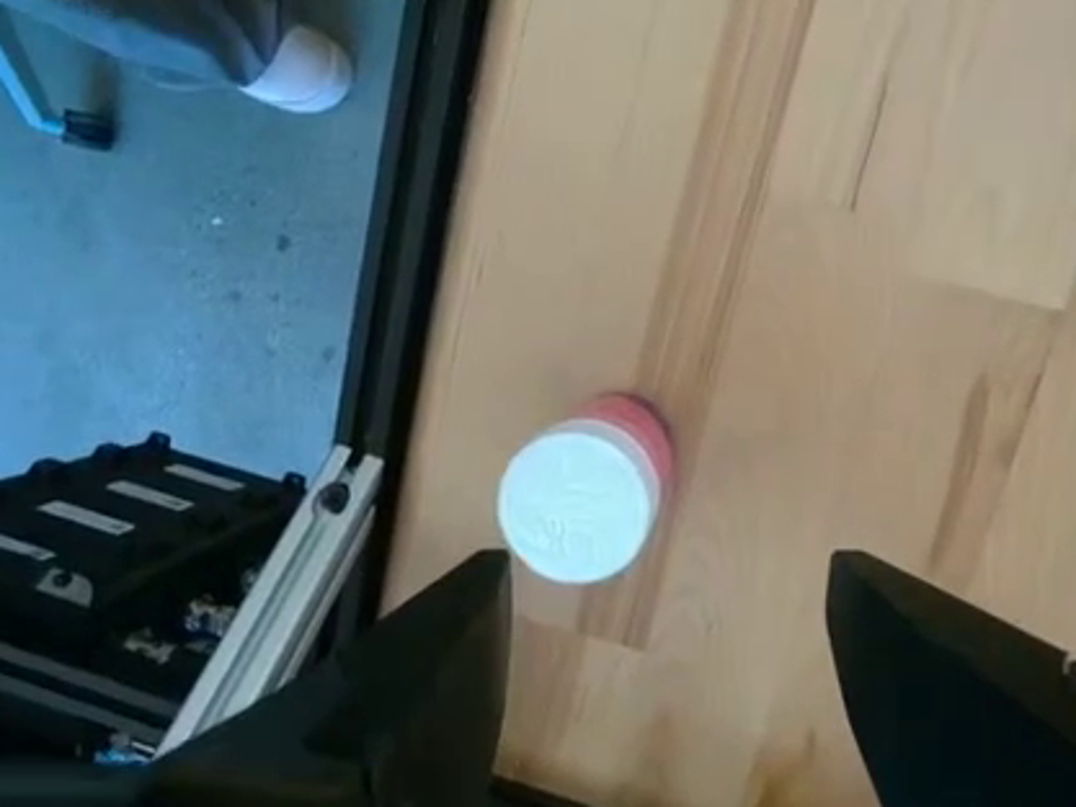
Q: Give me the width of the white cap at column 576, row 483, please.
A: It measures about 0.041 meters.
